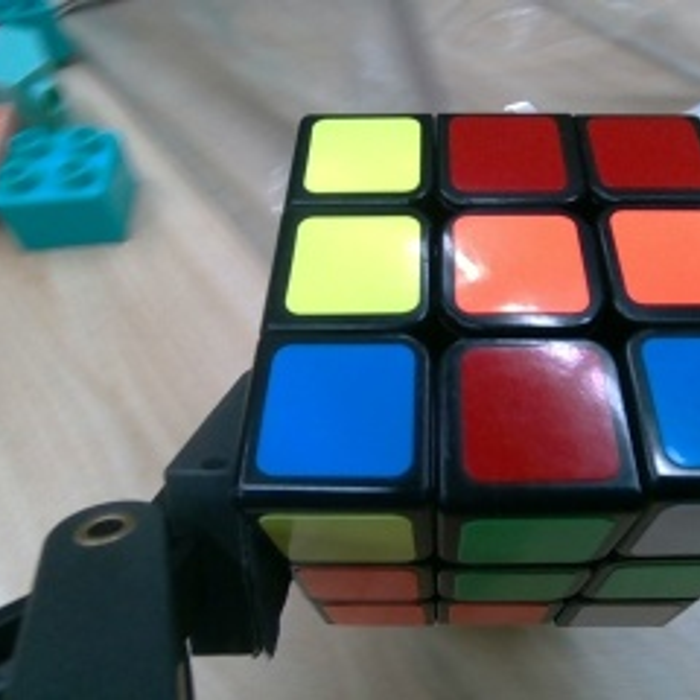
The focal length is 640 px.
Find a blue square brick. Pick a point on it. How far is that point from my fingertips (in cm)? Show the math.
Where the fingertips would meet: at (492, 387), depth ≈ 11.2 cm
Blue square brick: at (62, 188), depth ≈ 18.3 cm
Forward = object depth − fingertip depth = 18.3 − 11.2 = 7.1 cm
Right of the fingertips ≈ -11.9 cm
Down from the fingertips ≈ -5.3 cm
Total distance = √(forward² + right² + down²) = √(7.1² + (-11.9)² + (-5.3)²) = 14.8 cm
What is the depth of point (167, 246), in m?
0.196
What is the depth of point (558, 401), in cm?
6.3
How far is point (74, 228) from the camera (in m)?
0.189
